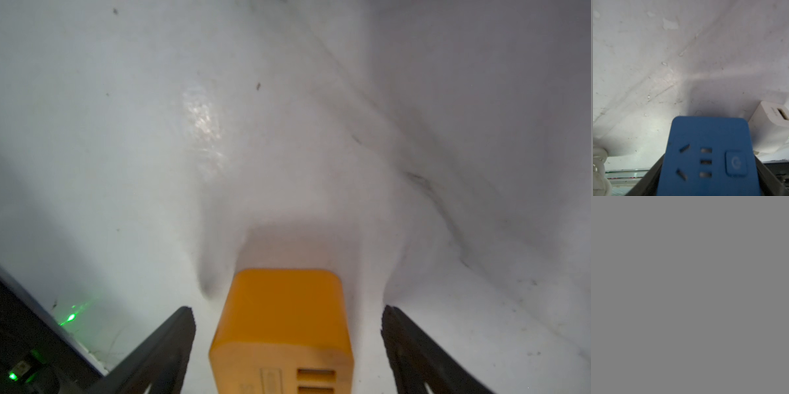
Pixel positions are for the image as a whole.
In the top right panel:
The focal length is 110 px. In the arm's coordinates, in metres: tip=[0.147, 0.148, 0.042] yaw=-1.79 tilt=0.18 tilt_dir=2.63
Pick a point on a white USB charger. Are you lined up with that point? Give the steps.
White USB charger: pixel (773, 125)
Where the gripper would land: (709, 126)
Error right in the image ≈ 0.048 m
Error up in the image ≈ 0.033 m
Image right, in the arm's axes = (cos(yaw), sin(yaw)) = (cos(-1.79), sin(-1.79)) = (-0.217, -0.976)
Image up, in the arm's axes = (-sin(yaw), cos(yaw)) = (0.976, -0.217)
Move = error right × image right + error up × image up = 0.048 × (-0.217, -0.976) + 0.033 × (0.976, -0.217) = (0.022, -0.054) m
Target = tip + move = (0.147, 0.148) + (0.022, -0.054) = (0.169, 0.094) m
Length of the move = √(0.022² + (-0.054)²) = 0.058 m
Lined up (within 0.02 m)? 0.058 ≥ 0.02, so no
